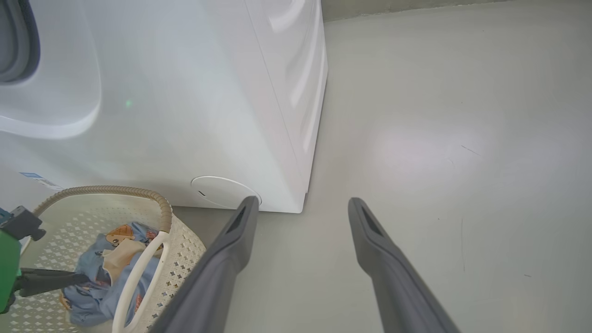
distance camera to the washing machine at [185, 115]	21 cm
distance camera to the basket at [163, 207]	27 cm
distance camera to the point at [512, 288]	26 cm
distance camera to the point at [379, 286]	7 cm
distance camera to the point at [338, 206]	37 cm
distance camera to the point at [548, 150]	35 cm
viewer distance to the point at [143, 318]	22 cm
